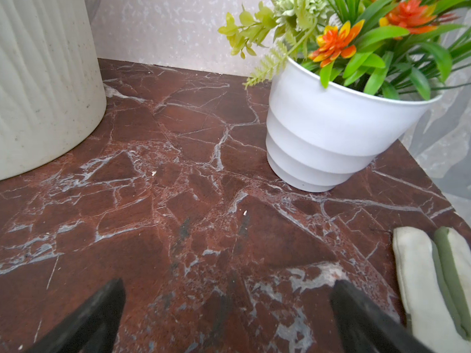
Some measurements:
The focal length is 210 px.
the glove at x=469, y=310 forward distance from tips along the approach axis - 3 cm
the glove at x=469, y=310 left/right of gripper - right
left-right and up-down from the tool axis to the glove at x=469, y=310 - 18 cm right, then 7 cm down
